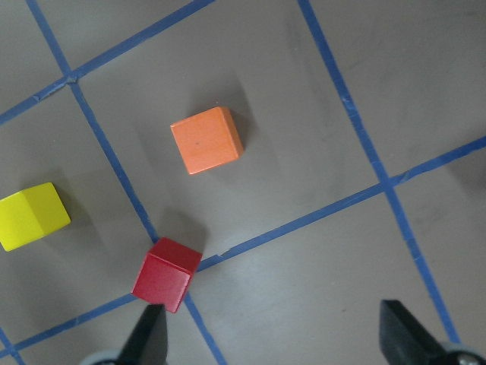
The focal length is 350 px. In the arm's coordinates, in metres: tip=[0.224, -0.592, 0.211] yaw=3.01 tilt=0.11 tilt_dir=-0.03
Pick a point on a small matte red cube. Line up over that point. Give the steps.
Small matte red cube: at (169, 266)
Spot straight below the gripper: (278, 212)
Offset right in the image ≈ -0.103 m
Offset up in the image ≈ -0.042 m
Image right, in the arm's axes = (cos(yaw), sin(yaw)) = (cos(3.01), sin(3.01)) = (-0.991, 0.131)
Image up, in the arm's axes = (-sin(yaw), cos(yaw)) = (-0.131, -0.991)
Move = offset right × image right + offset up × image up = -0.103 × (-0.991, 0.131) + (-0.042) × (-0.131, -0.991) = (0.108, 0.028) m
Target = tip + move = (0.224, -0.592) + (0.108, 0.028) = (0.332, -0.564) m
Length of the move = √(0.108² + 0.028²) = 0.112 m
Lined up to begin with (within 0.02 m)? 0.112 ≥ 0.02, so no
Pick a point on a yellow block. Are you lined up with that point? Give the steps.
Yellow block: at (33, 213)
Spot straight below the gripper: (278, 212)
Offset right in the image ≈ -0.237 m
Offset up in the image ≈ 0.010 m
Image right, in the arm's axes = (cos(yaw), sin(yaw)) = (cos(3.01), sin(3.01)) = (-0.991, 0.131)
Image up, in the arm's axes = (-sin(yaw), cos(yaw)) = (-0.131, -0.991)
Move = offset right × image right + offset up × image up = -0.237 × (-0.991, 0.131) + 0.010 × (-0.131, -0.991) = (0.234, -0.041) m
Target = tip + move = (0.224, -0.592) + (0.234, -0.041) = (0.458, -0.633) m
Length of the move = √(0.234² + (-0.041)²) = 0.238 m
Lined up (within 0.02 m)? 0.238 ≥ 0.02, so no
